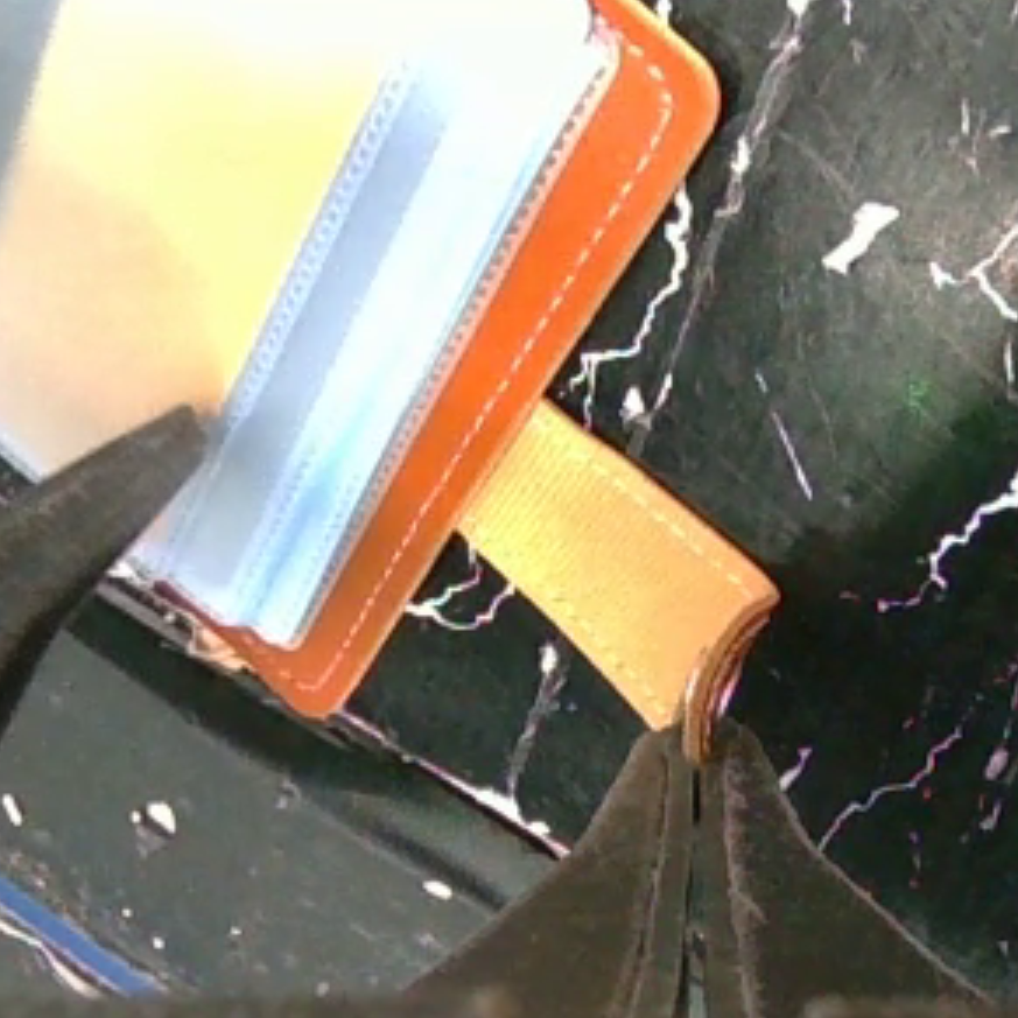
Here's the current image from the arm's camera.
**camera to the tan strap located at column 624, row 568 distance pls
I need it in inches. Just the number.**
6.2

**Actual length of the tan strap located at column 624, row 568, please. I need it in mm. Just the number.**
37

